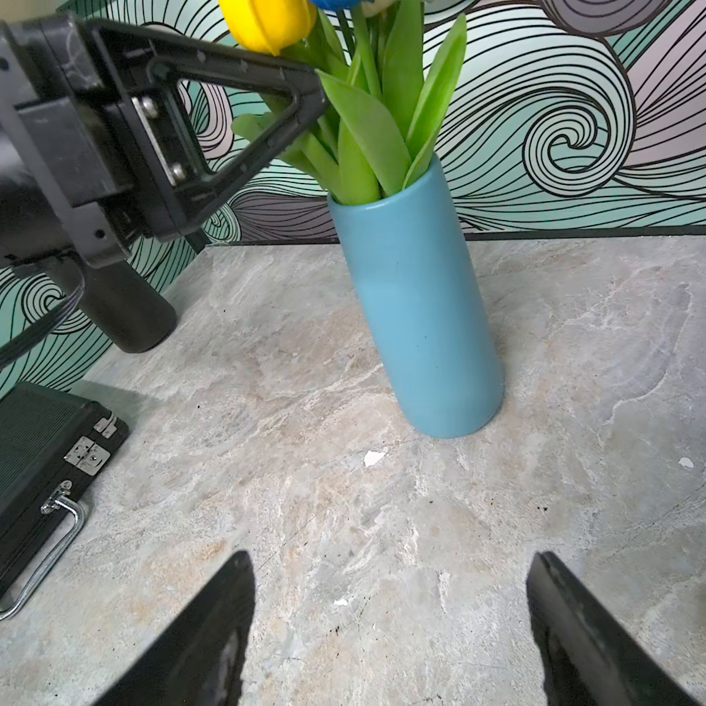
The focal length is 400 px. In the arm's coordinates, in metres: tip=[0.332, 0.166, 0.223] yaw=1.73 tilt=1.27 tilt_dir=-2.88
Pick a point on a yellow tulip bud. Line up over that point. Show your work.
Yellow tulip bud: pixel (267, 25)
Where the gripper would land: (497, 699)
Error right in the picture: about -0.023 m
Error up in the picture: about 0.162 m
Picture right, in the arm's axes = (cos(yaw), sin(yaw)) = (cos(1.73), sin(1.73)) = (-0.159, 0.987)
Picture up, in the arm's axes = (-sin(yaw), cos(yaw)) = (-0.987, -0.159)
Move = error right * picture right + error up * picture up = -0.023 * (-0.159, 0.987) + 0.162 * (-0.987, -0.159) = (-0.156, -0.048) m
Goal = tip + move = (0.332, 0.166) + (-0.156, -0.048) = (0.176, 0.118) m
Distance to move = sqrt((-0.156)^2 + (-0.048)^2) = 0.163 m
Lined up before the move (within 0.02 m)? 0.163 >= 0.02, so no
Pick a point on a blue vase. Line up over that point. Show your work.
Blue vase: pixel (400, 233)
Where the gripper would land: (497, 699)
Error right in the picture: about 0.002 m
Error up in the picture: about 0.177 m
Picture right, in the arm's axes = (cos(yaw), sin(yaw)) = (cos(1.73), sin(1.73)) = (-0.159, 0.987)
Picture up, in the arm's axes = (-sin(yaw), cos(yaw)) = (-0.987, -0.159)
Move = error right * picture right + error up * picture up = 0.002 * (-0.159, 0.987) + 0.177 * (-0.987, -0.159) = (-0.175, -0.026) m
Goal = tip + move = (0.332, 0.166) + (-0.175, -0.026) = (0.157, 0.140) m
Distance to move = sqrt((-0.175)^2 + (-0.026)^2) = 0.177 m
Lined up before the move (within 0.02 m)? 0.177 >= 0.02, so no
